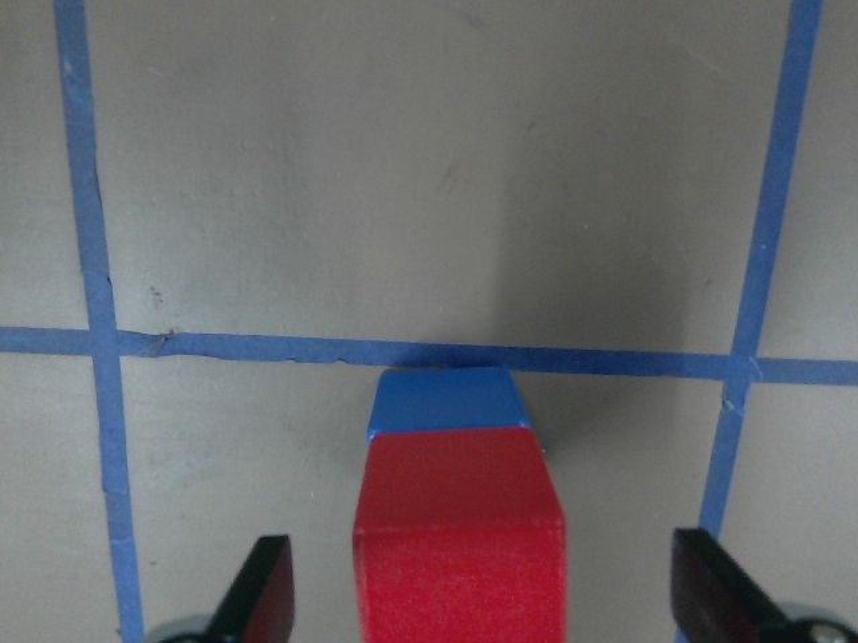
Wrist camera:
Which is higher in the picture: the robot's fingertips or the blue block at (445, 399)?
the blue block at (445, 399)
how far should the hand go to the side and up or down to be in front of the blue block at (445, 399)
left: 7 mm and up: 27 mm
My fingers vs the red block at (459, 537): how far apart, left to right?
left: 5 mm
